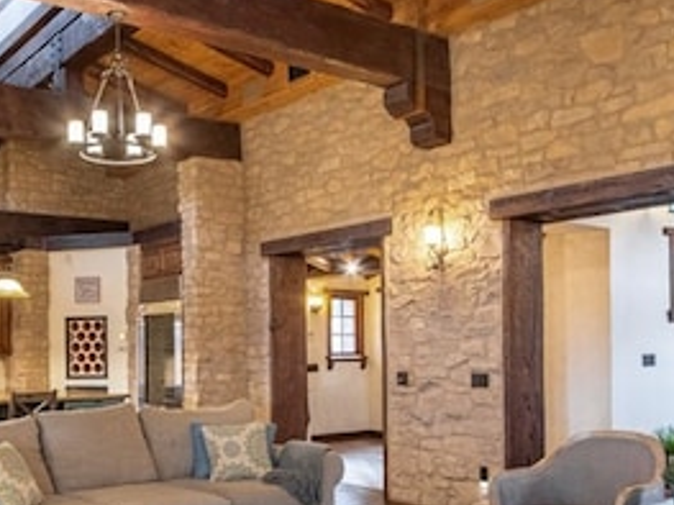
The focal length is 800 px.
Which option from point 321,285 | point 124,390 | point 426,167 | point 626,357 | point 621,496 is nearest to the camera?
point 621,496

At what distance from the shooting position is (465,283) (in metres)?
6.02

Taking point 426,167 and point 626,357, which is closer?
point 426,167

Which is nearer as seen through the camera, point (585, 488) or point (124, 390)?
point (585, 488)

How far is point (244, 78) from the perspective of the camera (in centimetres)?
785

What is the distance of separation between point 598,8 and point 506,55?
704 mm

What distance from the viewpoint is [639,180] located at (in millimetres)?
5046

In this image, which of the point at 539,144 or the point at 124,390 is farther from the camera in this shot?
the point at 124,390

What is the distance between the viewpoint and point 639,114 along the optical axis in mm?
5092

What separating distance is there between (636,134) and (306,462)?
281cm

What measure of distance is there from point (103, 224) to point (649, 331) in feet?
21.1

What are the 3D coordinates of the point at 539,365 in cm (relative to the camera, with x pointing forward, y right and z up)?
(584, 143, -82)

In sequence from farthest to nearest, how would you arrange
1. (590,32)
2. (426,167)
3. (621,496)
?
1. (426,167)
2. (590,32)
3. (621,496)

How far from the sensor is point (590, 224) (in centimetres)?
747

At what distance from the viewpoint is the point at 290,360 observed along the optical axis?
25.5ft

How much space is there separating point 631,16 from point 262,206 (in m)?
3.89

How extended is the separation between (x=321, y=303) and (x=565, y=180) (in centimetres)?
602

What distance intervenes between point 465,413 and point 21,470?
3296 millimetres

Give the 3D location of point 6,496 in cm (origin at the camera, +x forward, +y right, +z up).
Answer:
(359, -157, -115)

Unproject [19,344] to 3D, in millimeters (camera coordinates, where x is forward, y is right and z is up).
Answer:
(9419, -3891, -1134)

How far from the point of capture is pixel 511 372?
5.67m

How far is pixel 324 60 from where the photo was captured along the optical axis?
531 cm

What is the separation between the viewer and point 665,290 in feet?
25.7
